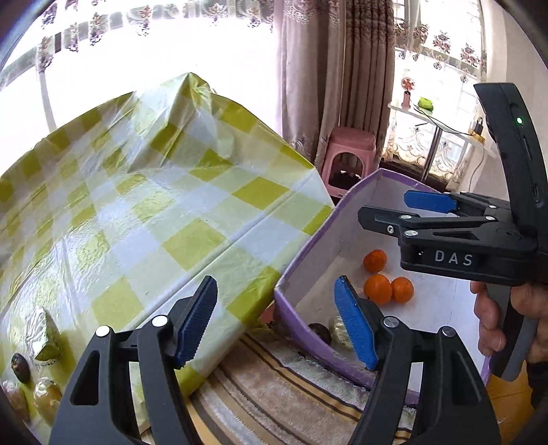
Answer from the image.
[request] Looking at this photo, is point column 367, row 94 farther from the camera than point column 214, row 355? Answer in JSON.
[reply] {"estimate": true}
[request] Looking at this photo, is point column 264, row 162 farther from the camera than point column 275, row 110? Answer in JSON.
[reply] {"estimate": false}
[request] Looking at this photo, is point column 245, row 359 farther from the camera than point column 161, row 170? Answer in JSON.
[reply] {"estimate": false}
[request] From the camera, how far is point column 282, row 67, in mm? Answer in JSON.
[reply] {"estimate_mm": 793}
